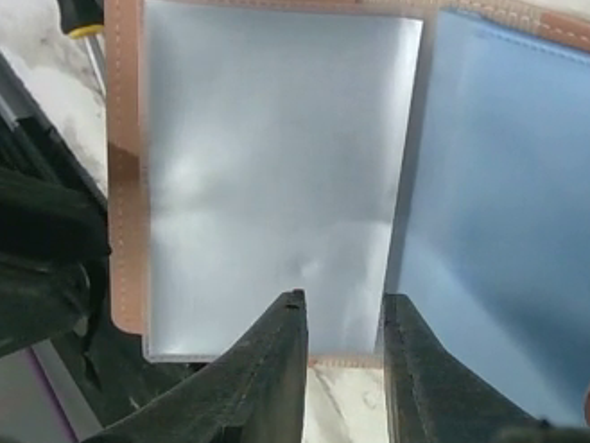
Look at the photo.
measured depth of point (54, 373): 46.9cm
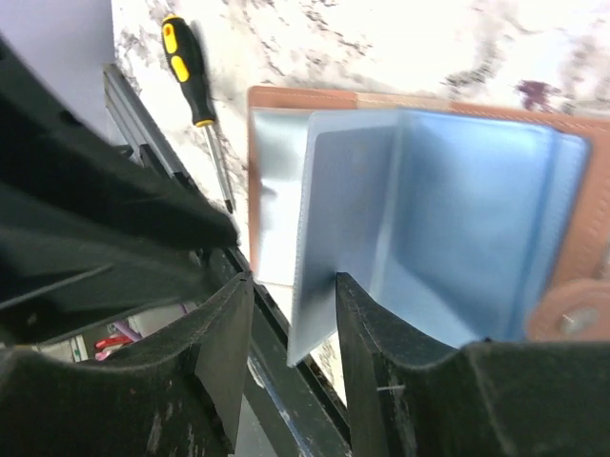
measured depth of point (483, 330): 13.7cm
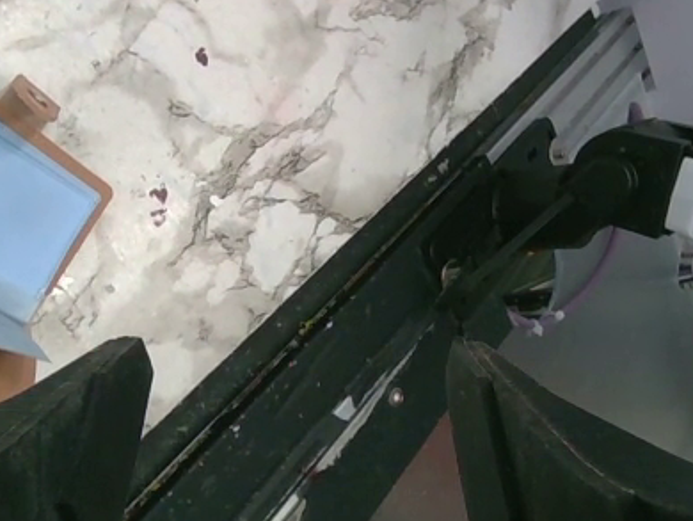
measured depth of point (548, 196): 49.4cm
